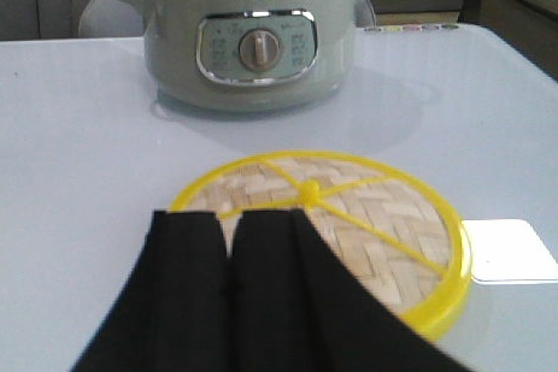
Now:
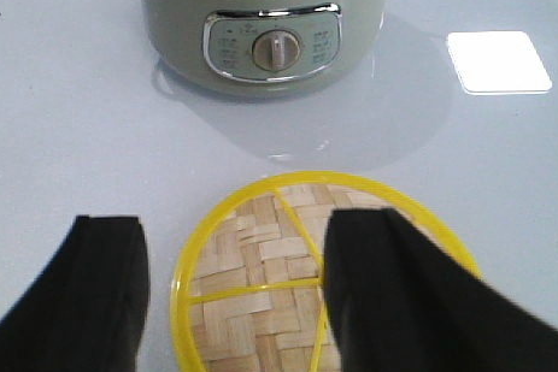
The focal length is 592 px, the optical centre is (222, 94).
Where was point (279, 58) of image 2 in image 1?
[261, 56]
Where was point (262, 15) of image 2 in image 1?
[246, 15]
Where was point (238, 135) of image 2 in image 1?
[227, 140]
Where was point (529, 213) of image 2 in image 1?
[502, 181]
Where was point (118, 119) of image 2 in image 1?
[117, 133]
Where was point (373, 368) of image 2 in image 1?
on the gripper
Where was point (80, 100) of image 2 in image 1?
[82, 122]
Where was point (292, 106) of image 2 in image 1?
[277, 122]
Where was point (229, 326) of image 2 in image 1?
hidden
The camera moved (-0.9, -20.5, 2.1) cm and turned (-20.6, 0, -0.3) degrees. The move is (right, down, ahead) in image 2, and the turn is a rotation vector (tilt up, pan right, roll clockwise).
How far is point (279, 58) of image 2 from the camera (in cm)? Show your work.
Same point in image 1: (261, 56)
Lens distortion: small
Corrected for the turn = (261, 56) rotated by (20.6, 0, 0.3) degrees = (266, -173)
Disparity in y = -173 - 58 = -231 px
Pixels from centre = -173 - 94 = -267 px
Depth = (focal length * move down - pixels from centre * move ahead) / disparity = (592 * (-20.5) - (-267) * 2.1) / (-231) = (-12136 - (-560.7)) / (-231) = -11575.3 / (-231) = 50.1 cm
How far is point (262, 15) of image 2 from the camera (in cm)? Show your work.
Same point in image 1: (246, 15)
Lens distortion: small
Corrected for the turn = (246, 15) rotated by (20.6, 0, 0.3) degrees = (250, -223)
Disparity in y = -223 - 15 = -238 px
Pixels from centre = -223 - 94 = -317 px
Depth = (focal length * move down - pixels from centre * move ahead) / disparity = (592 * (-20.5) - (-317) * 2.1) / (-238) = (-12136 - (-665.7)) / (-238) = -11470.3 / (-238) = 48.2 cm
